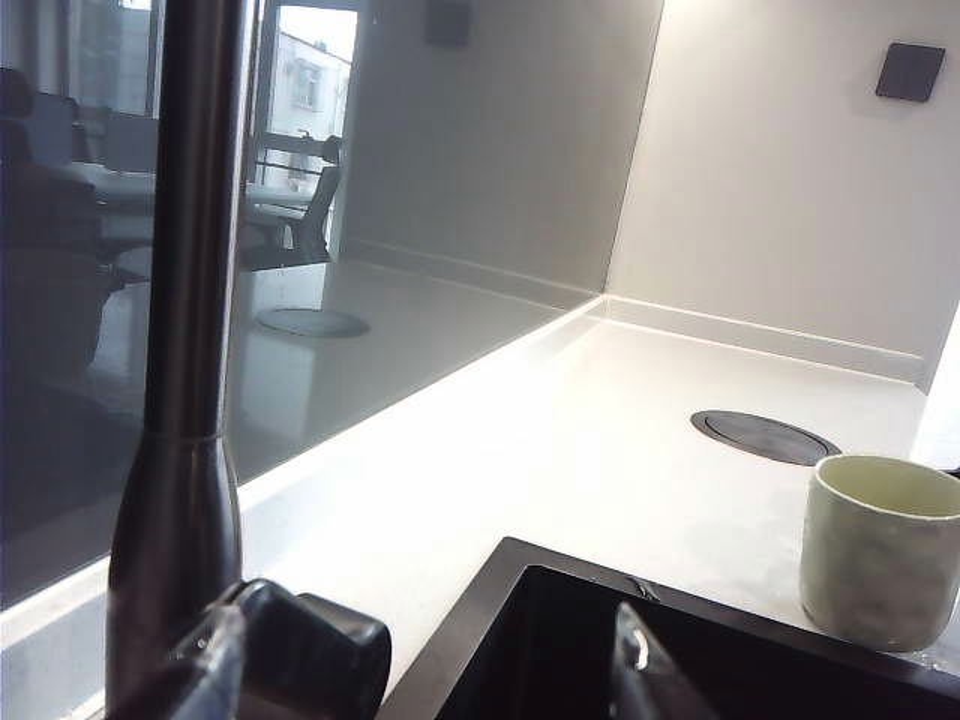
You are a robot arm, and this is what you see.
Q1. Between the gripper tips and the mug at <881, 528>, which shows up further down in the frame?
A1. the gripper tips

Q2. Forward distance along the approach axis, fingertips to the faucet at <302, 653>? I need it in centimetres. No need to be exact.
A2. 5 centimetres

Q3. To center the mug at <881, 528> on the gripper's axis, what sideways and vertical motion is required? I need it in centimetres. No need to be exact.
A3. 23 centimetres right and 20 centimetres down

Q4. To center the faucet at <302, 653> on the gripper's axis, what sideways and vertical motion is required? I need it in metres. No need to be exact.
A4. 0.04 metres left and 0.07 metres down

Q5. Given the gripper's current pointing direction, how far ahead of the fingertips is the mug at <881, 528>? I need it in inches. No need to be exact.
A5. 9 inches

